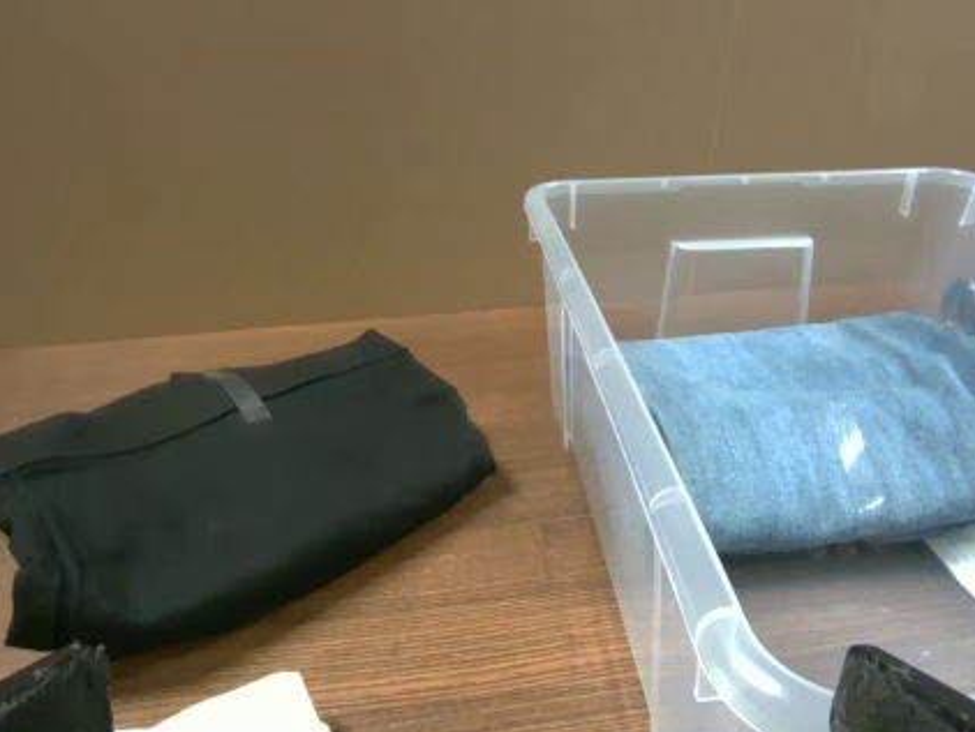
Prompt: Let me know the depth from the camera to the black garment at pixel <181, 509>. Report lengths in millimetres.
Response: That's 343 mm.

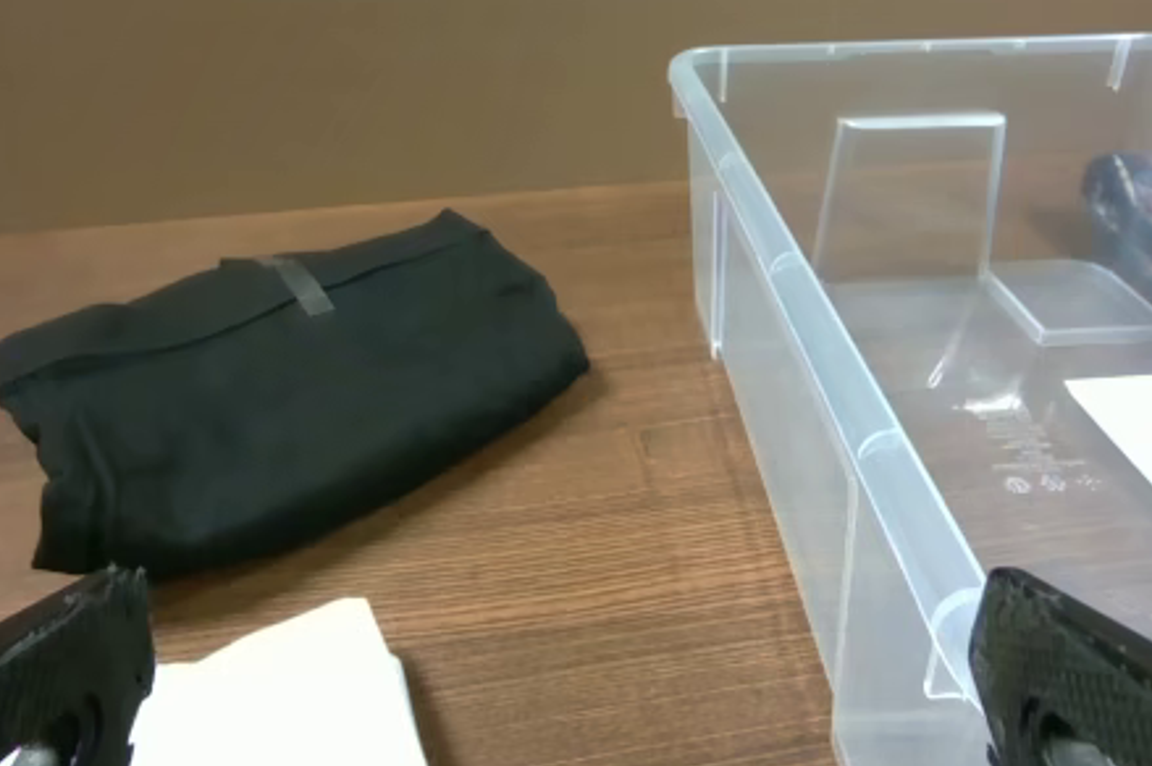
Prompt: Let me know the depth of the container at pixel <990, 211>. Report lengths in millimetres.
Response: That's 485 mm.

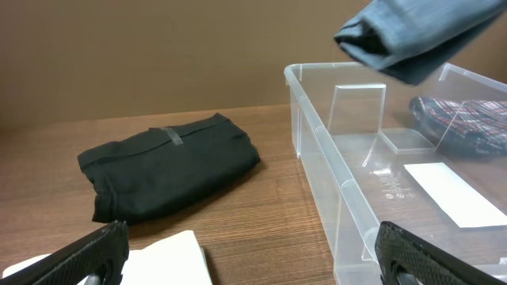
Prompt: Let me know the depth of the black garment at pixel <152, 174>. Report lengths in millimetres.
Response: That's 343 mm.

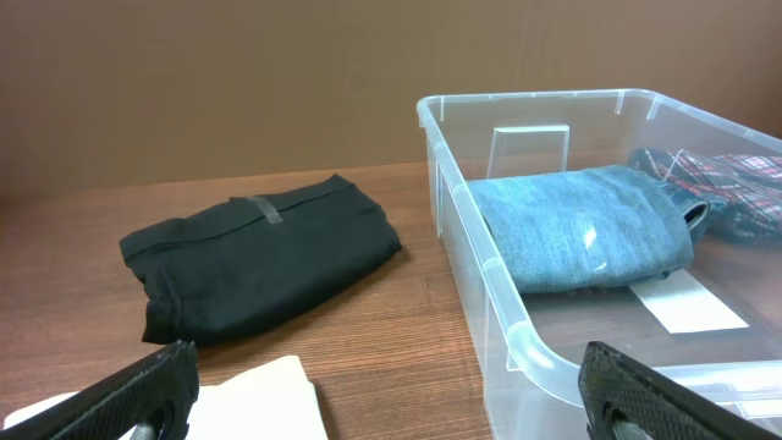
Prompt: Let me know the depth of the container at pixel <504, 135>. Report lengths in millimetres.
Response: That's 466 mm.

